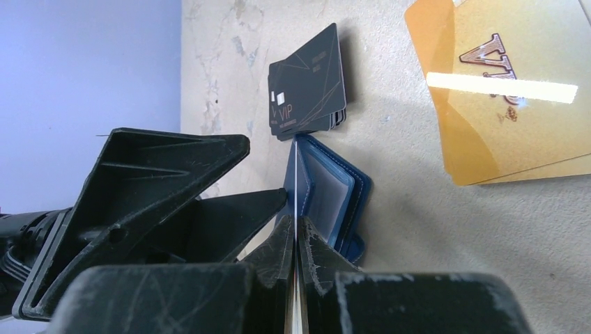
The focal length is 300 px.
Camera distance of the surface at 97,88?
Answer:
About 57.1 centimetres
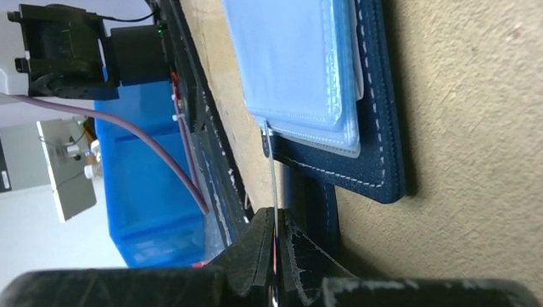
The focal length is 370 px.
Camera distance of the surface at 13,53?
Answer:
About 32.8 centimetres
